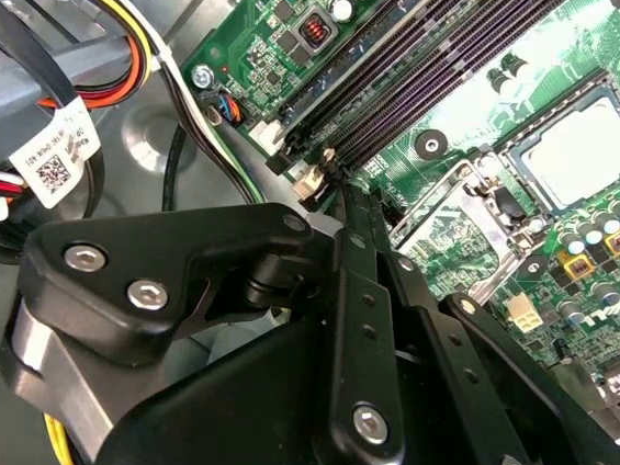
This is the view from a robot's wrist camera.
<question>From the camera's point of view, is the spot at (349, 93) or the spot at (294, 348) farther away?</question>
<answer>the spot at (349, 93)</answer>
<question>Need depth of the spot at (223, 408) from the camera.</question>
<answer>0.063 m</answer>
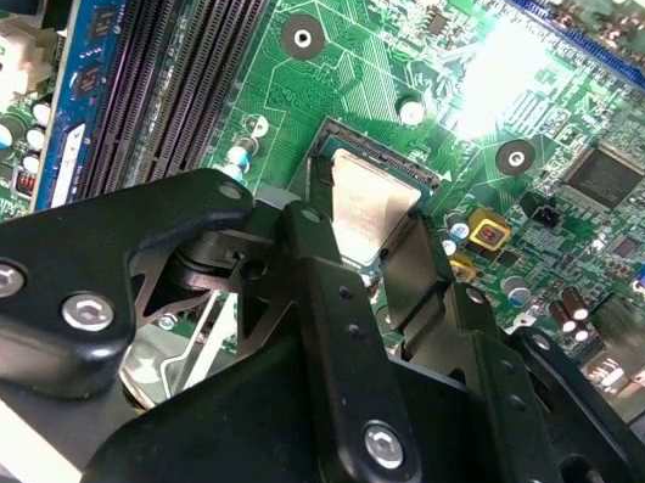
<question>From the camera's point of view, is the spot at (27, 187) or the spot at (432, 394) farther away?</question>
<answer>the spot at (27, 187)</answer>
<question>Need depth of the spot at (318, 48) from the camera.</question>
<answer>0.137 m</answer>
